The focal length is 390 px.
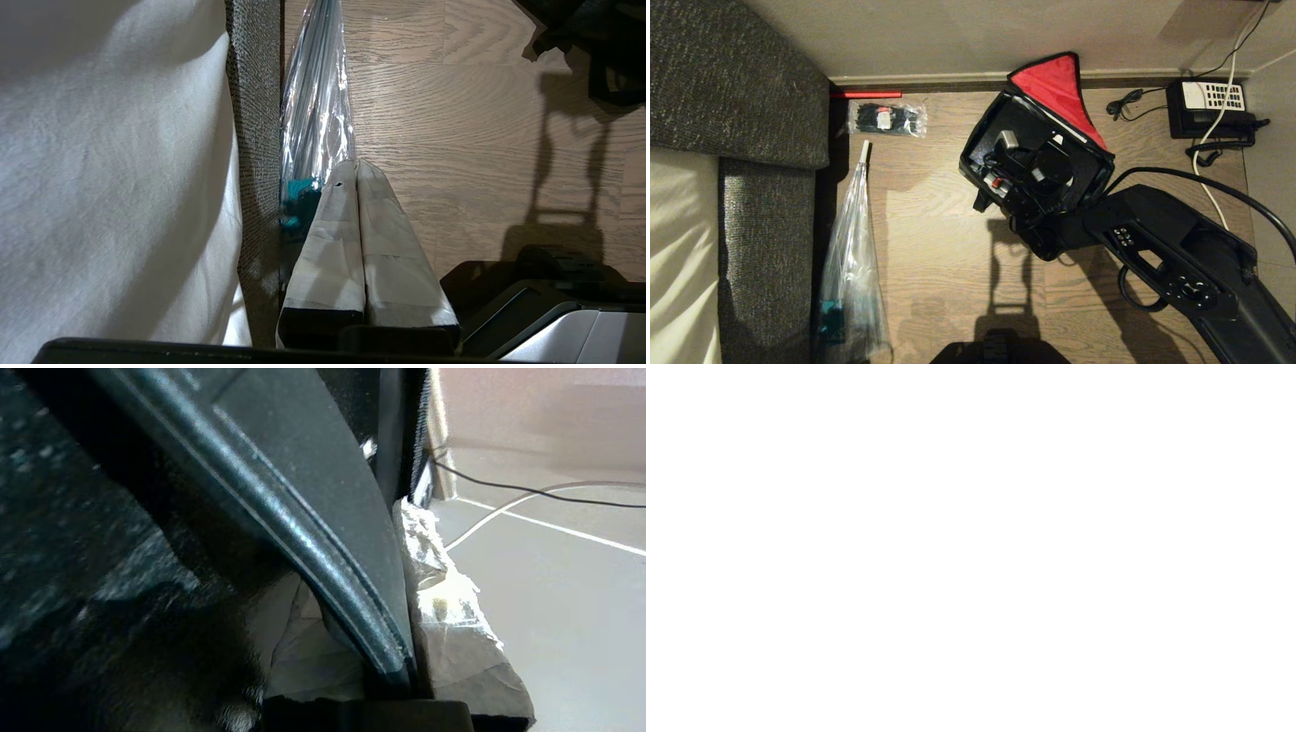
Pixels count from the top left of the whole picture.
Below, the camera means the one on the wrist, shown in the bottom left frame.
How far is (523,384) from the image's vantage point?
0.388m

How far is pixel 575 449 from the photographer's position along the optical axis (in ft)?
1.445

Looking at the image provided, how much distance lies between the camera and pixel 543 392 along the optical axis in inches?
15.05

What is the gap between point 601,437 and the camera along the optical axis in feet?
1.314

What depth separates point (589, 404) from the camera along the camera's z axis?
14.35 inches

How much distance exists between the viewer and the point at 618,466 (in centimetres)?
43.5

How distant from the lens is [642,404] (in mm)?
335

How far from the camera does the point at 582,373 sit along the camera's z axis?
1.094ft

